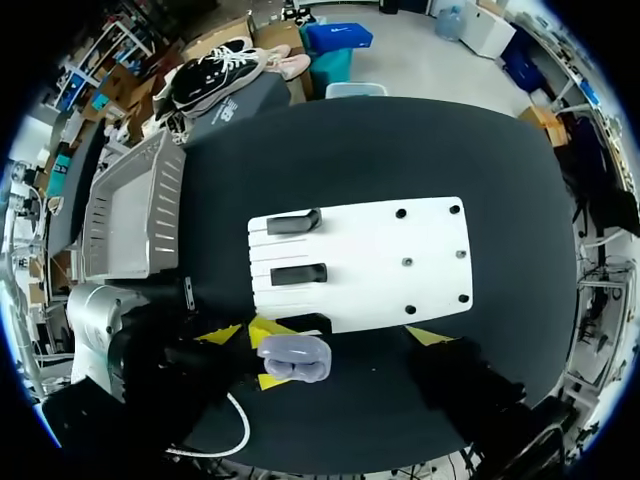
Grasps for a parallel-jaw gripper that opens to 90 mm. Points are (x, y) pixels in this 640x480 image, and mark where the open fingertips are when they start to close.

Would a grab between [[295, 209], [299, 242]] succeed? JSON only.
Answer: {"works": true}

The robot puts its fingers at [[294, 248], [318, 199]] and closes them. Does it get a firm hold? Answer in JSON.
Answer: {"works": true}

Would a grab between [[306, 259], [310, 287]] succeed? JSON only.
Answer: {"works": true}

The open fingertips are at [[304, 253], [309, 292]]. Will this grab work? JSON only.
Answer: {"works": true}

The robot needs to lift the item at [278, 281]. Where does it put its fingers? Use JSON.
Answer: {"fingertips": [[300, 256], [303, 291]]}

